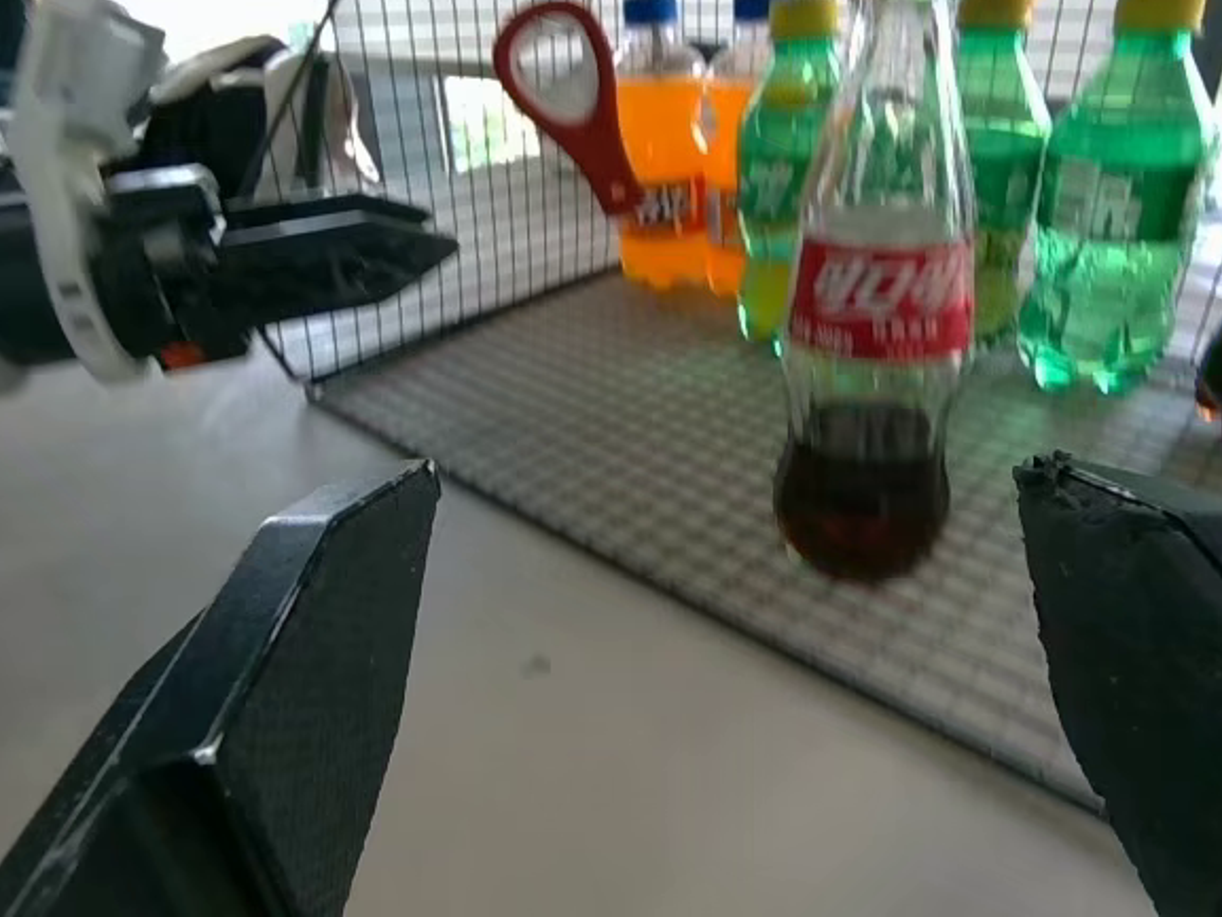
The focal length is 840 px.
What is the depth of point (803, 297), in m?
0.236
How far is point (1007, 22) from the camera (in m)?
0.341
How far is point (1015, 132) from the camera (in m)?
0.343
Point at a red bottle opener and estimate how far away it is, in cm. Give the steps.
Location: (574, 111)
Endpoints: (527, 7), (628, 210)
Apparent size = sqrt((628 - 527)^2 + (210 - 7)^2) = 227 px
Physical size: about 9.5 cm
Distance = focal length * physical size / apparent size = 840 * 9.5 / 227 = 35.2 cm
